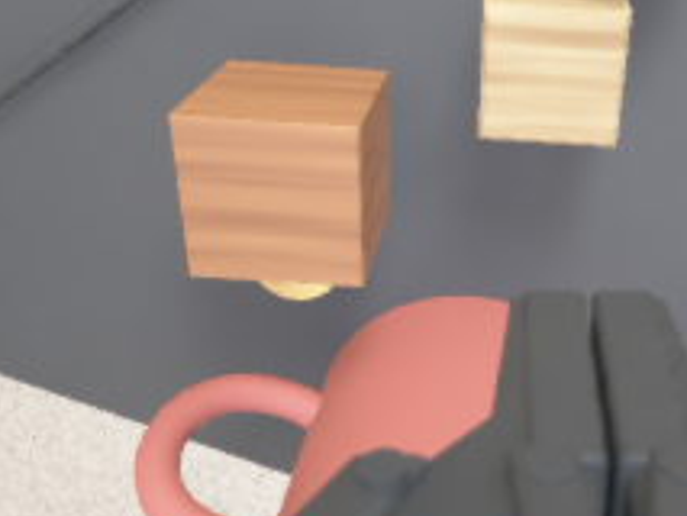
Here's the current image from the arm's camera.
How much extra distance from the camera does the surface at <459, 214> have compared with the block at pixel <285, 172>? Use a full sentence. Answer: The depth gap between the block at pixel <285, 172> and the farther surface at <459, 214> is 4.1 cm.
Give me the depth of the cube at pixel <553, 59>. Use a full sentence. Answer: The depth of the cube at pixel <553, 59> is 17.0 cm.
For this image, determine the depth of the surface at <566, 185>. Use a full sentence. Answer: The estimated depth of the surface at <566, 185> from the camera is 21.6 cm.
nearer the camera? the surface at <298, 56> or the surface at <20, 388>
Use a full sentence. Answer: Of the surface at <298, 56> and the surface at <20, 388>, nearest the camera position is the surface at <298, 56>.
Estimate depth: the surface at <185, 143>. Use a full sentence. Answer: The surface at <185, 143> is at a depth of 18.8 cm.
